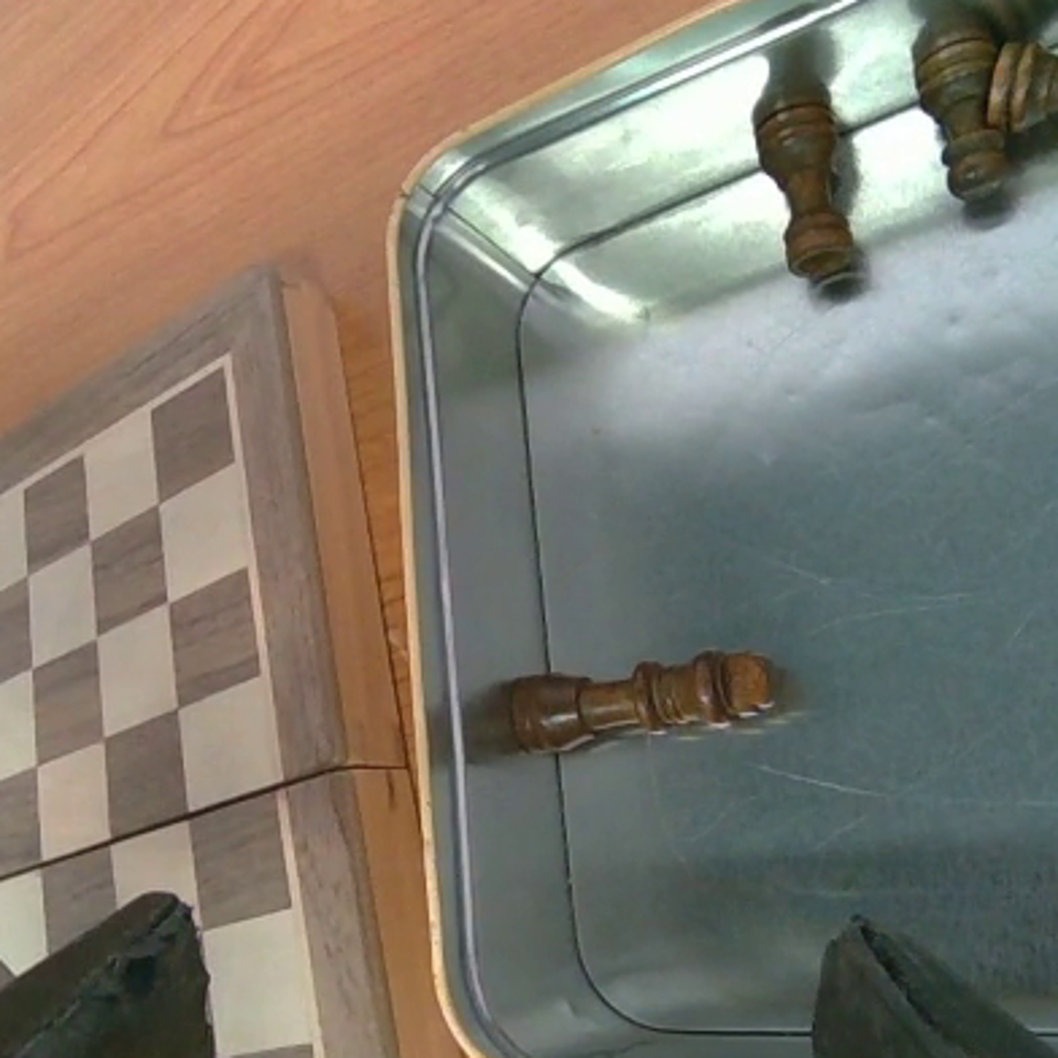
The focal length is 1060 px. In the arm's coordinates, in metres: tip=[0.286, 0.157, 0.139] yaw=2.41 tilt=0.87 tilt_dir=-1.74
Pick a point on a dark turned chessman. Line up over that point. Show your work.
Dark turned chessman: at (1032, 90)
Where the gripper would land: (884, 883)
Gap right in the image ≈ 0.044 m
Gap up in the image ≈ 0.143 m
Image right, in the arm's axes = (cos(yaw), sin(yaw)) = (cos(2.41), sin(2.41)) = (-0.744, 0.668)
Image up, in the arm's axes = (-sin(yaw), cos(yaw)) = (-0.668, -0.744)
Move = gap right * image right + gap up * image up = 0.044 * (-0.744, 0.668) + 0.143 * (-0.668, -0.744) = (-0.128, -0.077) m
Target = tip + move = (0.286, 0.157) + (-0.128, -0.077) = (0.158, 0.080) m
Length of the move = sqrt((-0.128)^2 + (-0.077)^2) = 0.149 m
Already lined up (within 0.02 m)? 0.149 >= 0.02, so no
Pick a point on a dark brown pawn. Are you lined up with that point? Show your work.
Dark brown pawn: at (565, 711)
Where the gripper would land: (884, 883)
Gap right in the image ≈ -0.058 m
Gap up in the image ≈ 0.034 m
Image right, in the arm's axes = (cos(yaw), sin(yaw)) = (cos(2.41), sin(2.41)) = (-0.744, 0.668)
Image up, in the arm's axes = (-sin(yaw), cos(yaw)) = (-0.668, -0.744)
Move = gap right * image right + gap up * image up = -0.058 * (-0.744, 0.668) + 0.034 * (-0.668, -0.744) = (0.020, -0.064) m
Target = tip + move = (0.286, 0.157) + (0.020, -0.064) = (0.306, 0.093) m
Length of the move = sqrt(0.020^2 + (-0.064)^2) = 0.067 m
Lined up (within 0.02 m)? 0.067 >= 0.02, so no
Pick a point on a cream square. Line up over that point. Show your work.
Cream square: at (138, 678)
Where the gripper would land: (884, 883)
Gap right in the image ≈ -0.186 m
Gap up in the image ≈ 0.050 m
Image right, in the arm's axes = (cos(yaw), sin(yaw)) = (cos(2.41), sin(2.41)) = (-0.744, 0.668)
Image up, in the arm's axes = (-sin(yaw), cos(yaw)) = (-0.668, -0.744)
Move = gap right * image right + gap up * image up = -0.186 * (-0.744, 0.668) + 0.050 * (-0.668, -0.744) = (0.105, -0.161) m
Target = tip + move = (0.286, 0.157) + (0.105, -0.161) = (0.391, -0.004) m
Length of the move = sqrt(0.105^2 + (-0.161)^2) = 0.192 m
Already lined up (within 0.02 m)? 0.192 >= 0.02, so no
